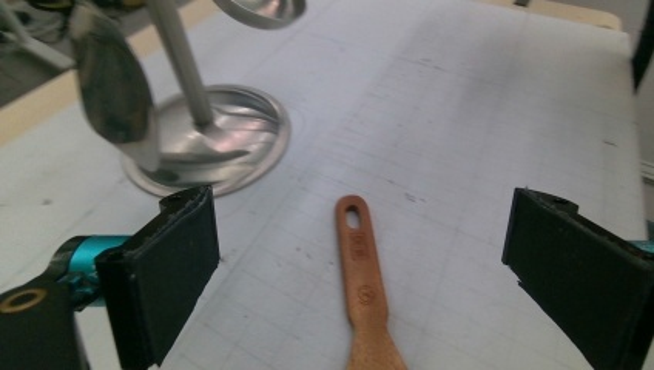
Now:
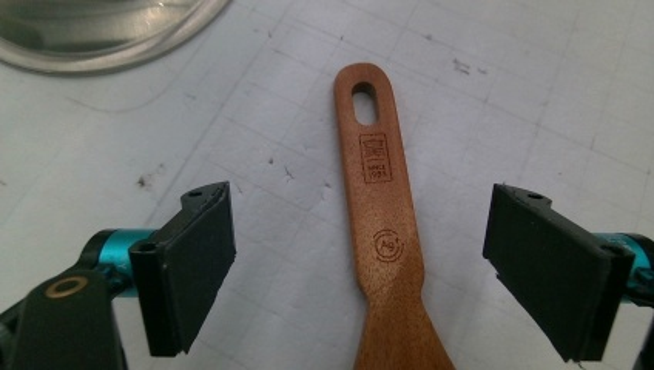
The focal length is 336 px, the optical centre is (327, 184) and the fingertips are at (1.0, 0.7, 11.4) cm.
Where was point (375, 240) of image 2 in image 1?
[358, 291]
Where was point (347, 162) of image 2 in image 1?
[342, 248]
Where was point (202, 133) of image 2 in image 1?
[258, 232]
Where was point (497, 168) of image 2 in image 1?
[433, 254]
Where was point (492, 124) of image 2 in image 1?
[429, 229]
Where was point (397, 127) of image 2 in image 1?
[371, 229]
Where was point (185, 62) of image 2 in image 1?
[250, 194]
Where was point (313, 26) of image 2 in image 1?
[324, 175]
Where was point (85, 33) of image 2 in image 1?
[198, 177]
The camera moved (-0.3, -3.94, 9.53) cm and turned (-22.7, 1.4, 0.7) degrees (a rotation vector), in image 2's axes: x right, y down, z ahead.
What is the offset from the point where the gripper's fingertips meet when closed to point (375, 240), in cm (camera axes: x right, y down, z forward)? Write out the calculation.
Match in image 1: (358, 291)
Lens distortion: small
With the camera's turn undone = (358, 291) rotated by (22.7, -1.4, -0.7) degrees = (349, 154)
Shift in y = 154 - 240 = -86 px
Pixels from centre = 154 - 184 = -30 px
Depth = (focal length * move down - pixels from centre * move ahead) / shift = (336 * (-3.94) - (-30) * 9.53) / (-86) = (-1323.84 - (-285.9)) / (-86) = -1037.94 / (-86) = 12.1 cm
Right of the camera = (x - centre x) * depth / focal length = (375 - 327) * 12.1 / 336 = 1.7 cm
Down from the camera = (y - centre y) * depth / focal length = (240 - 184) * 12.1 / 336 = 2.0 cm
Offset = (right, down, depth) - fingertips = (1.7, 2.0, 12.1) - (1.0, 0.7, 11.4) = (0.7, 1.3, 0.7) cm
Is that point where the fingertips would close? maybe
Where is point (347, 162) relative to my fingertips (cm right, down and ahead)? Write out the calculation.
Match in image 1: (342, 248)
Lens distortion: small
With the camera's turn undone = (342, 248) rotated by (22.7, -1.4, -0.7) degrees = (334, 113)
Shift in y = 113 - 162 = -49 px
Pixels from centre = 113 - 184 = -71 px
Depth = (focal length * move down - pixels from centre * move ahead) / shift = (336 * (-3.94) - (-71) * 9.53) / (-49) = (-1323.84 - (-676.63)) / (-49) = -647.21 / (-49) = 13.2 cm
Right of the camera = (x - centre x) * depth / focal length = (347 - 327) * 13.2 / 336 = 0.8 cm
Down from the camera = (y - centre y) * depth / focal length = (162 - 184) * 13.2 / 336 = -0.9 cm
Offset = (right, down, depth) - fingertips = (0.8, -0.9, 13.2) - (1.0, 0.7, 11.4) = (-0.2, -1.6, 1.8) cm
Is that point where the fingertips would close? no
